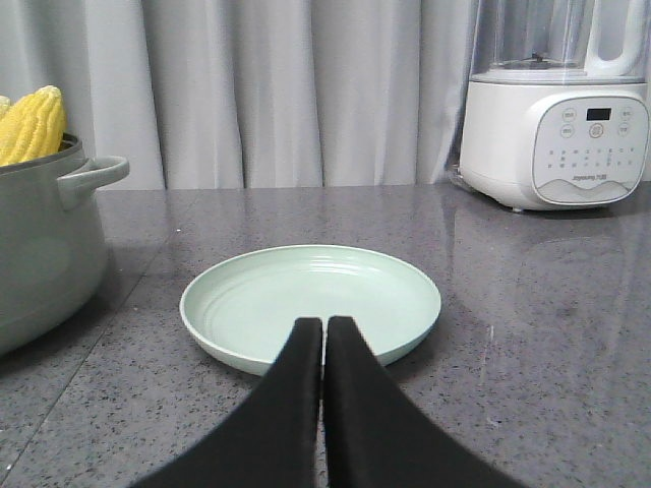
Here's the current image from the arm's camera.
For this image, is the camera closer to pixel x=334, y=93 or not, when compared with the white appliance located at x=555, y=131?
Answer:
No.
For this image, is the camera closer to pixel x=459, y=453 or not, when compared with pixel x=62, y=222?
Answer:
Yes.
For this image, is the camera closer to pixel x=355, y=134 or not, when compared with pixel x=602, y=168?
Answer:
No.
Depth estimate for pixel x=104, y=430, please. In cm, please.
Answer:
29.2 cm.
How far does the camera sit from pixel x=588, y=384? In cm, please.
Answer:
32.9 cm.
Determine the distance from the white appliance located at x=555, y=131 to pixel x=459, y=453. In cm, please.
Answer:
61.3 cm.
distance pixel x=355, y=134 and pixel x=104, y=430
In cm, please.
Answer:
61.3 cm.
